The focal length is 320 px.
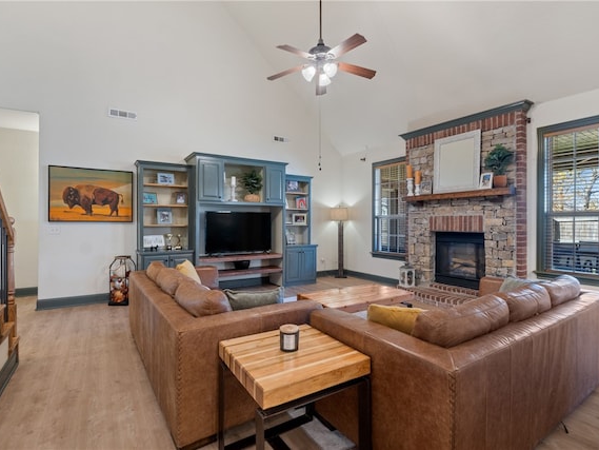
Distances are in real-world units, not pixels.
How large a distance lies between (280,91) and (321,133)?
130 cm

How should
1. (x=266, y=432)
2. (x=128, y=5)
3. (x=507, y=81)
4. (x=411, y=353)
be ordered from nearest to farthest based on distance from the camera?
(x=411, y=353)
(x=266, y=432)
(x=507, y=81)
(x=128, y=5)

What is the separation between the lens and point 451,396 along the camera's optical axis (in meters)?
1.23

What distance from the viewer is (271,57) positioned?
20.7ft

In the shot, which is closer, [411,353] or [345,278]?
[411,353]

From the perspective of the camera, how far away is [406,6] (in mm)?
4084

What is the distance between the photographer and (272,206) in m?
6.14

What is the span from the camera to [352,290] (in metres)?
3.90

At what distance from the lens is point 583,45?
344cm

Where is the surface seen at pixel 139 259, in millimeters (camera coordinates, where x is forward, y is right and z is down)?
(5119, -2556, 555)

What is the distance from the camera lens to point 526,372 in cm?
159

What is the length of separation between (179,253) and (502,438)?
4.84 metres

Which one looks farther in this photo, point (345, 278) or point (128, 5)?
point (345, 278)

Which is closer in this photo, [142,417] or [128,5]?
[142,417]

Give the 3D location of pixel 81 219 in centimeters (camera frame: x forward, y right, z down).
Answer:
(496, -336, -8)

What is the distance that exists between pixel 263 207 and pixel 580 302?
5.08 metres

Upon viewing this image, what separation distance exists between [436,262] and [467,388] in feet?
14.8

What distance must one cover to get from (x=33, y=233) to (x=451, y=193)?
7.01 m

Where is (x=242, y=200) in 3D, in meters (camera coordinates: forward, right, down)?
(6.00, -1.07, -0.46)

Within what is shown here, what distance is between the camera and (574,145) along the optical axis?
3.96m

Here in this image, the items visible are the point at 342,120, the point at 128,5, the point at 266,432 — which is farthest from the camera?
the point at 342,120

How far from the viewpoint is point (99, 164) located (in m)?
5.07

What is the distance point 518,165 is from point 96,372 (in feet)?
17.8
